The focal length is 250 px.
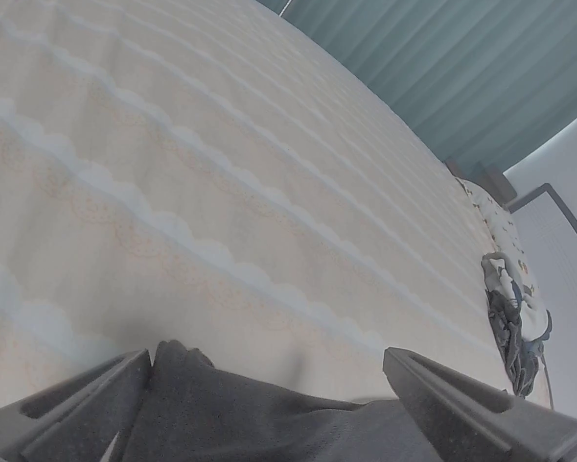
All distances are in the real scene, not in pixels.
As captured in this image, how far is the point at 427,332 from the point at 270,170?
243mm

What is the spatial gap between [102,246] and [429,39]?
1603 millimetres

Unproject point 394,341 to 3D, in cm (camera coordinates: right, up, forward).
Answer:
(9.7, -9.9, 21.0)

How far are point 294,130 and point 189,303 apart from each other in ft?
0.790

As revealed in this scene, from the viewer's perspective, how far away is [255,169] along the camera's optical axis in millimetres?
209

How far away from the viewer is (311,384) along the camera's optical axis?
0.140 meters

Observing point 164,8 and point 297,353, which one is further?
point 164,8

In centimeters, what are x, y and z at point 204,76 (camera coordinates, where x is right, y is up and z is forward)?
(-8.8, 16.8, 23.9)

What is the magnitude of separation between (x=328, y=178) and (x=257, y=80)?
6.68 inches

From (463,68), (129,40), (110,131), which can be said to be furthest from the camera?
(463,68)

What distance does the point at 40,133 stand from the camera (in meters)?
0.103

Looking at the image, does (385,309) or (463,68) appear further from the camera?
(463,68)

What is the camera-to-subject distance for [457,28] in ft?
3.134

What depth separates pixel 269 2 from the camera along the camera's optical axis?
0.992 meters

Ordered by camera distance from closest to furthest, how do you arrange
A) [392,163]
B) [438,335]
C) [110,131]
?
[110,131] < [438,335] < [392,163]

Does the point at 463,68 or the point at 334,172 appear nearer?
the point at 334,172

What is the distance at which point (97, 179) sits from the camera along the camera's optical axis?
0.386ft

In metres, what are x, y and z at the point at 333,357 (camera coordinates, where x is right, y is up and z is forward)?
(0.031, -0.085, 0.161)

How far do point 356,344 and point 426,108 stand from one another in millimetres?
1586

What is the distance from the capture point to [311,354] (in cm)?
15.1

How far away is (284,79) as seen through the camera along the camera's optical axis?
1.229 ft

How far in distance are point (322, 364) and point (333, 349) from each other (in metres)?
0.015

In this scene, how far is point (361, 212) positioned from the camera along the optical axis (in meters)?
0.288
